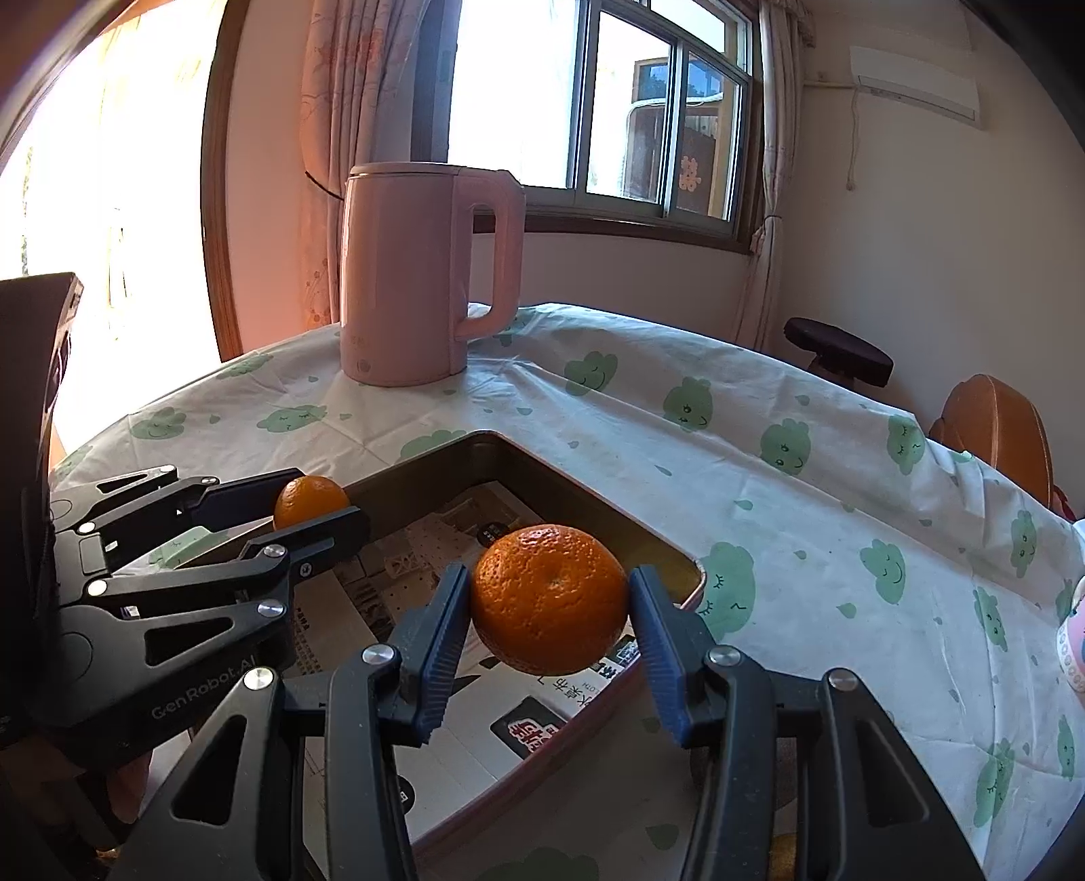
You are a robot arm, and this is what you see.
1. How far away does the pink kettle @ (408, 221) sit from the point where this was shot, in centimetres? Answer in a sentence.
The distance from the camera to the pink kettle @ (408, 221) is 30.0 cm.
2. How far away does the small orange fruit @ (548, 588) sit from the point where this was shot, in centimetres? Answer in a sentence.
The distance from the camera to the small orange fruit @ (548, 588) is 10.5 cm.
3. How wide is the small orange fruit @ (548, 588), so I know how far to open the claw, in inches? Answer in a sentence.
The estimated width of the small orange fruit @ (548, 588) is 1.7 in.
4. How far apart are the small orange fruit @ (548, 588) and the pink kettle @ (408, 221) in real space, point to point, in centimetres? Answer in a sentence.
The segment joining the small orange fruit @ (548, 588) and the pink kettle @ (408, 221) has a length of 33.3 cm.
